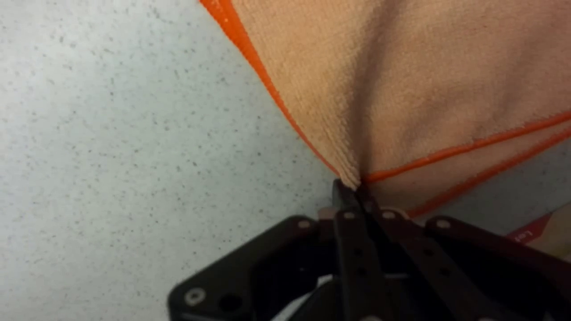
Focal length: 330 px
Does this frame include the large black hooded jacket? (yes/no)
no
Tell me if the towel at (x=424, y=80) is beyond 0.06 meters from the camera. (yes/no)
yes
What's the range from the camera to the surface at (x=335, y=193)? I need it in metres. Digits only.
0.158
